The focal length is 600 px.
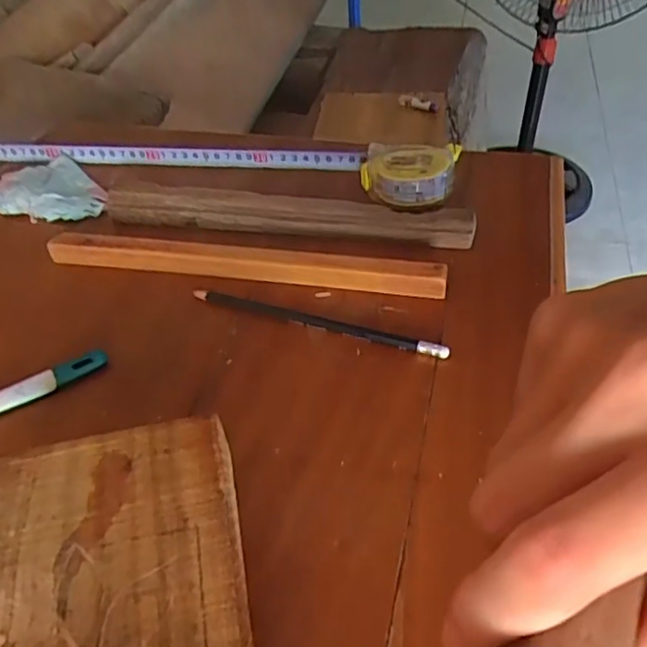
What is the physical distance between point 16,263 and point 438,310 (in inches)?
12.83

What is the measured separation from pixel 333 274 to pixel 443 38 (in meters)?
1.18

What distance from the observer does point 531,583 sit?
0.13 m

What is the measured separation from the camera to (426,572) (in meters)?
0.27

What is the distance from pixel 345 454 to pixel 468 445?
67mm

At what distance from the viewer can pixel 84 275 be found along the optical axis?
450mm

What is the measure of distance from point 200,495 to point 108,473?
0.05 meters

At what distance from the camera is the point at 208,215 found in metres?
0.47

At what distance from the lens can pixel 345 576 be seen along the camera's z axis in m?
0.28

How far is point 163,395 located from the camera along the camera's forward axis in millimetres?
366

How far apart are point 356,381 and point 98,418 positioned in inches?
6.04

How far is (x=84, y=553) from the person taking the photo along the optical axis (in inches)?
9.92

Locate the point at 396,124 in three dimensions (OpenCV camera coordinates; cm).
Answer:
(13.4, -36.8, 111.2)

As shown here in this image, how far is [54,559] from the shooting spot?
251 millimetres

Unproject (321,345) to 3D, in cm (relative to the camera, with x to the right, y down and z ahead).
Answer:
(-0.1, 1.4, 37.9)

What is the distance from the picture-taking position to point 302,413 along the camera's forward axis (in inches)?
13.54

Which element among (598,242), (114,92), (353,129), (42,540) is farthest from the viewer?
(598,242)

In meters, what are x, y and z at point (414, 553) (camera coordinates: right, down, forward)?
(0.042, 0.107, 0.281)

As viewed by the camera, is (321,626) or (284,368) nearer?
(321,626)

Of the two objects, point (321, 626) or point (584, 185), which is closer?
point (321, 626)

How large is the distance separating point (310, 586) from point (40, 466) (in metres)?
0.14

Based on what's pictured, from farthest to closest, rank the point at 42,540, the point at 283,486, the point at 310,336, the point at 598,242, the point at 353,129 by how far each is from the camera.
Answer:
the point at 598,242 → the point at 353,129 → the point at 310,336 → the point at 283,486 → the point at 42,540

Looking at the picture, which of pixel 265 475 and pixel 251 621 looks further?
pixel 265 475
